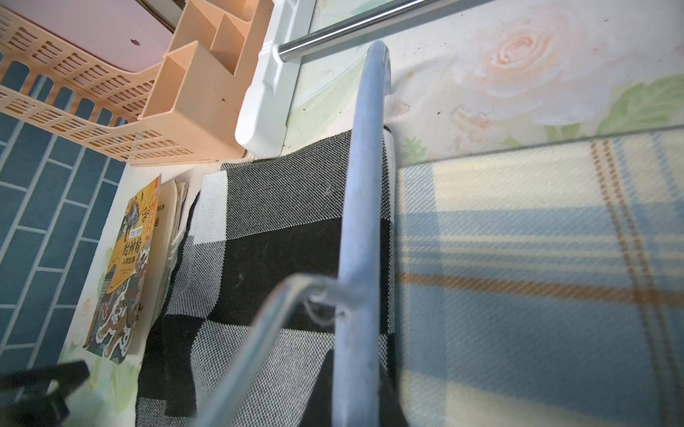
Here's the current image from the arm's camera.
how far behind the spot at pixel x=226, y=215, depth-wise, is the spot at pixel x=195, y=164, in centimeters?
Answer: 11.4 centimeters
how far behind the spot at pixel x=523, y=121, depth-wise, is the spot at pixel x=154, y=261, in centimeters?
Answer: 15.6 centimeters
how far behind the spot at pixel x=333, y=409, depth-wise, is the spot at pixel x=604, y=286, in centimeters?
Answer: 6.1 centimeters
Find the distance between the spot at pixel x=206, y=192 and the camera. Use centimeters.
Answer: 27.7 centimeters
